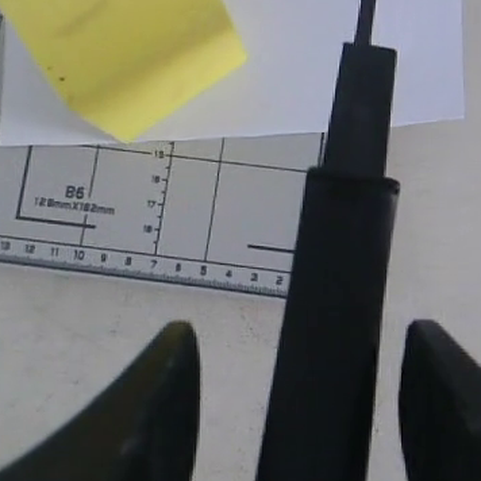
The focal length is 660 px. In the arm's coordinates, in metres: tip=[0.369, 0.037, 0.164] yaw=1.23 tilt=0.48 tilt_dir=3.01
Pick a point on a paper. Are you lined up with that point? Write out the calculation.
Paper: pixel (122, 22)
Going straight down, the gripper lands at: (301, 367)
Error right in the image ≈ -0.065 m
Error up in the image ≈ 0.094 m
Image right, in the arm's axes = (cos(yaw), sin(yaw)) = (cos(1.23), sin(1.23)) = (0.334, 0.942)
Image up, in the arm's axes = (-sin(yaw), cos(yaw)) = (-0.942, 0.334)
Move = error right · image right + error up · image up = -0.065 · (0.334, 0.942) + 0.094 · (-0.942, 0.334) = (-0.110, -0.030) m
New position = tip + move = (0.369, 0.037) + (-0.110, -0.030) = (0.259, 0.007) m
Length of the move = √((-0.110)² + (-0.030)²) = 0.114 m
Lined up (within 0.02 m)? 0.114 ≥ 0.02, so no
